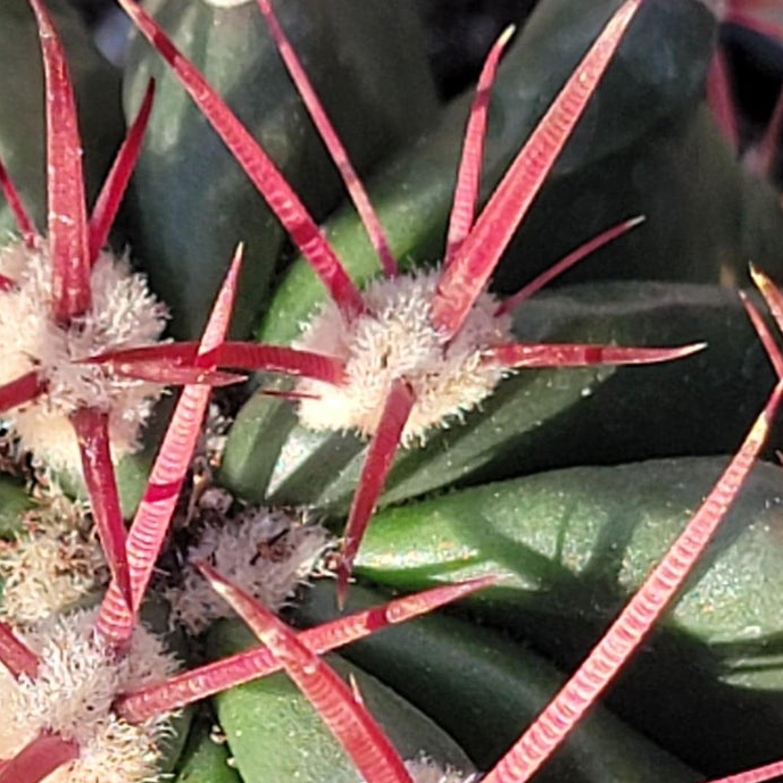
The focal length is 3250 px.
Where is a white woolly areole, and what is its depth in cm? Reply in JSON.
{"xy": [61, 351], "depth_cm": 17.3}
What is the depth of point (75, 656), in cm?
16.4
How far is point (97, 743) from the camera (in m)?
0.16
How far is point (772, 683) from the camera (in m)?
0.17
